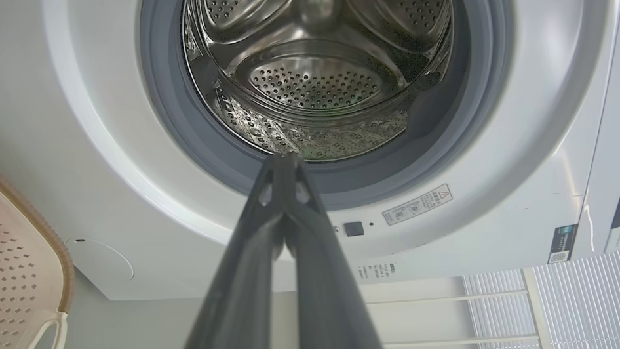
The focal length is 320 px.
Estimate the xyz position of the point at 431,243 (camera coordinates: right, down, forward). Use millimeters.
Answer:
(146, 83, 411)

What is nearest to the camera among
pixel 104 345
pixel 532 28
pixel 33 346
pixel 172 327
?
pixel 532 28

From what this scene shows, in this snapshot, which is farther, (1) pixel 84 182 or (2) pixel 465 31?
(1) pixel 84 182

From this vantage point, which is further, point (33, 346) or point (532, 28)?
point (33, 346)

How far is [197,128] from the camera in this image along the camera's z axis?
368mm

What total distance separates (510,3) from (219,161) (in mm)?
322

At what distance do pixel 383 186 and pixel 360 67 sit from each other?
1.285ft

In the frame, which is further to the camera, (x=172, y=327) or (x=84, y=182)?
(x=172, y=327)

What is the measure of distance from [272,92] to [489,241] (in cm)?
51.7

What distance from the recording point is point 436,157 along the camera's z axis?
353 mm

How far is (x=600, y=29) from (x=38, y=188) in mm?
624

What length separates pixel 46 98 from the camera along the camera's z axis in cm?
31.7

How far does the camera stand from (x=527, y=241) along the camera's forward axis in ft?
1.307

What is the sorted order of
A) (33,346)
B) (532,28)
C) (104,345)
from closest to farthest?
(532,28) → (33,346) → (104,345)

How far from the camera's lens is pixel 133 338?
0.645 m

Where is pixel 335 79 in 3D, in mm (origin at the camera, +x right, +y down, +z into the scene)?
(57, -211, 711)

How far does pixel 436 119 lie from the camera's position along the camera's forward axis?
355 mm

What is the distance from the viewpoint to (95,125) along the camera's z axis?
34.6 centimetres

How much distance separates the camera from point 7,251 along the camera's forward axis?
37.0 centimetres

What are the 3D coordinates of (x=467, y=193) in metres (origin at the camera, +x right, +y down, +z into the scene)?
(0.178, 0.021, 0.382)

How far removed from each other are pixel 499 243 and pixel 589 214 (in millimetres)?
97

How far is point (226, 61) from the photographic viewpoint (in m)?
0.695

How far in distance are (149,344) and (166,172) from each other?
0.484m
